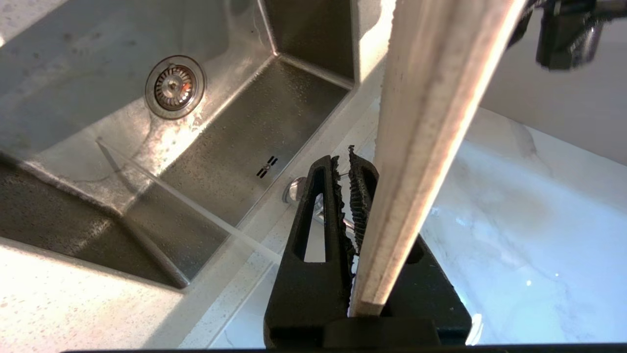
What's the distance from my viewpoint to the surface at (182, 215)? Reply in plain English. From the look of it, the surface at (182, 215) is 57.1 cm from the camera.
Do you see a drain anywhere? yes
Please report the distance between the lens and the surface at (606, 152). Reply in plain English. The surface at (606, 152) is at a depth of 60.7 cm.
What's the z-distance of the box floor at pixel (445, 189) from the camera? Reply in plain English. I can't see the box floor here.
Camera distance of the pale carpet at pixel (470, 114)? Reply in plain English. No pale carpet in view, so I can't say.
